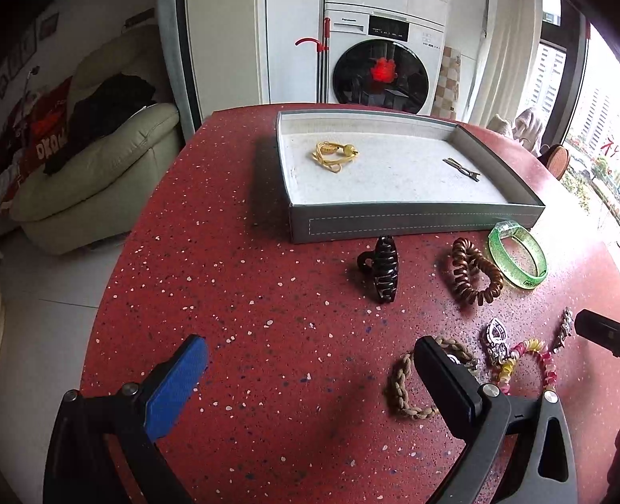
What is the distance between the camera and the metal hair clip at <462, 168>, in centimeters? 26.8 cm.
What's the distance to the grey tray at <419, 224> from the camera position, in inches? 7.1 in.
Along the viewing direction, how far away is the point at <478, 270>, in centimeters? 16.9 cm.
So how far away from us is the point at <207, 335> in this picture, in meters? 0.138 m.
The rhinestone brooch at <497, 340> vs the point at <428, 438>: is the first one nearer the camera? No.
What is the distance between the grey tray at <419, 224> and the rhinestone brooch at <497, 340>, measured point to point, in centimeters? 10.7 cm.
